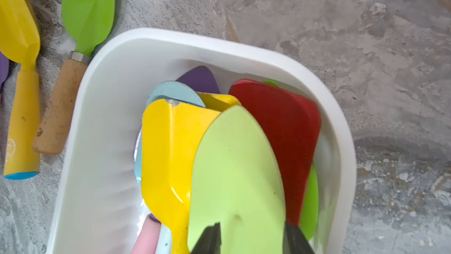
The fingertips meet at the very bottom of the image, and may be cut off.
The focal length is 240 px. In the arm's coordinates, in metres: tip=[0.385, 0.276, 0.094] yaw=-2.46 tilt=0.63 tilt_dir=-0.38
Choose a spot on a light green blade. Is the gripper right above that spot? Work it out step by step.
Light green blade: at (237, 196)
Where the gripper would land: (275, 212)
Error right in the picture ≈ -0.021 m
Error up in the picture ≈ 0.006 m
Picture right, in the arm's axes = (cos(yaw), sin(yaw)) = (cos(-2.46), sin(-2.46)) = (-0.777, -0.630)
Picture up, in the arm's axes = (-sin(yaw), cos(yaw)) = (0.630, -0.777)
Move = error right × picture right + error up × picture up = -0.021 × (-0.777, -0.630) + 0.006 × (0.630, -0.777) = (0.020, 0.009) m
Target = tip + move = (0.385, 0.276) + (0.020, 0.009) = (0.405, 0.285) m
Length of the move = √(0.020² + 0.009²) = 0.022 m
Lined up (within 0.02 m)? 0.022 ≥ 0.02, so no
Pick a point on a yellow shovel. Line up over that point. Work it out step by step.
Yellow shovel: at (3, 0)
Where the gripper would land: (275, 212)
Error right in the picture ≈ -0.309 m
Error up in the picture ≈ 0.160 m
Picture right, in the arm's axes = (cos(yaw), sin(yaw)) = (cos(-2.46), sin(-2.46)) = (-0.777, -0.630)
Picture up, in the arm's axes = (-sin(yaw), cos(yaw)) = (0.630, -0.777)
Move = error right × picture right + error up × picture up = -0.309 × (-0.777, -0.630) + 0.160 × (0.630, -0.777) = (0.341, 0.070) m
Target = tip + move = (0.385, 0.276) + (0.341, 0.070) = (0.726, 0.346) m
Length of the move = √(0.341² + 0.070²) = 0.348 m
Lined up before moving (within 0.02 m)? 0.348 ≥ 0.02, so no
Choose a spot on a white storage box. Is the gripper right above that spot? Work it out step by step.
White storage box: at (99, 206)
Where the gripper would land: (275, 212)
Error right in the picture ≈ -0.129 m
Error up in the picture ≈ -0.014 m, ignoring height (the point only appears above the landing spot because of the viewpoint)
Picture right, in the arm's axes = (cos(yaw), sin(yaw)) = (cos(-2.46), sin(-2.46)) = (-0.777, -0.630)
Picture up, in the arm's axes = (-sin(yaw), cos(yaw)) = (0.630, -0.777)
Move = error right × picture right + error up × picture up = -0.129 × (-0.777, -0.630) + (-0.014) × (0.630, -0.777) = (0.091, 0.092) m
Target = tip + move = (0.385, 0.276) + (0.091, 0.092) = (0.476, 0.368) m
Length of the move = √(0.091² + 0.092²) = 0.129 m
Lined up (within 0.02 m)? 0.129 ≥ 0.02, so no
